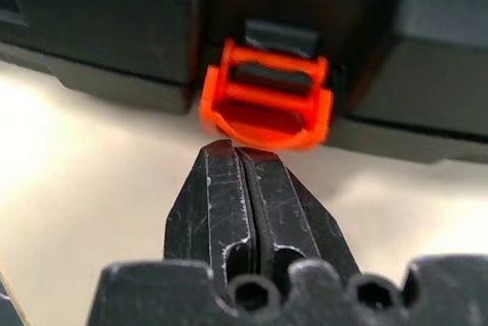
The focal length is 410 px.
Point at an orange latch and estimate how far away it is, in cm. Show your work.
Location: (297, 128)
Endpoints: (203, 85), (331, 110)
Apparent size = sqrt((331 - 203)^2 + (110 - 85)^2) = 130 px
True size ≈ 2.7 cm
Distance = focal length * true size / apparent size = 410 * 2.7 / 130 = 8.5 cm
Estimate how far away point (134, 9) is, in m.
0.072
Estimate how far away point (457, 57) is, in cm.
6.9
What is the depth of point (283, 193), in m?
0.073
